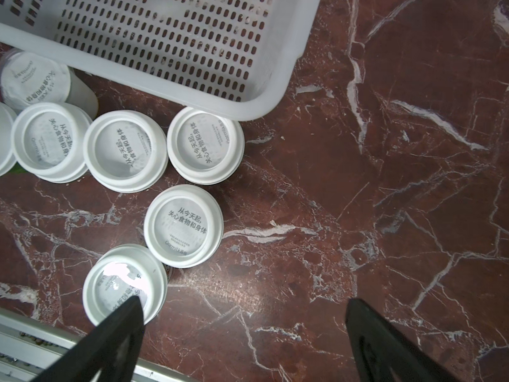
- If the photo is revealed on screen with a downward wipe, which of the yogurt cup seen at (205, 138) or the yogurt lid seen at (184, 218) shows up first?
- The yogurt cup.
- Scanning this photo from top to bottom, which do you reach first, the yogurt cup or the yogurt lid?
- The yogurt cup.
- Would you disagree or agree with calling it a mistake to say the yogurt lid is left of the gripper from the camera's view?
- Disagree.
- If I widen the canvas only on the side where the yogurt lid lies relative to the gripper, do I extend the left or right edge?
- Left.
